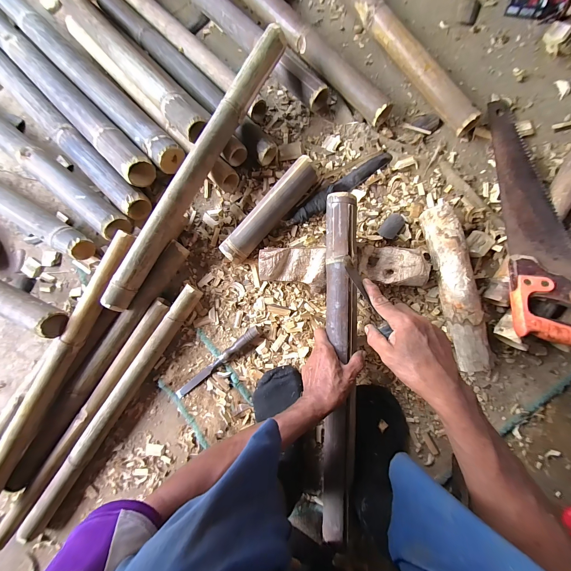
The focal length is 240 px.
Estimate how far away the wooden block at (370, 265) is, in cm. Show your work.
Edge pixels: (257, 271), (430, 266)
True size ~ 36.2 cm
Apparent size = sqrt((430 - 257)**2 + (271 - 266)**2) = 173 px
Distance = focal length * true size / apparent size = 240 * 36.2 / 173 = 50.2 cm
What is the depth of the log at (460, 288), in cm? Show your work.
Edge pixels: (435, 206), (478, 372)
True size ~ 33.8 cm
Apparent size = sqrt((478 - 435)**2 + (372 - 206)**2) = 171 px
Distance = focal length * true size / apparent size = 240 * 33.8 / 171 = 47.4 cm
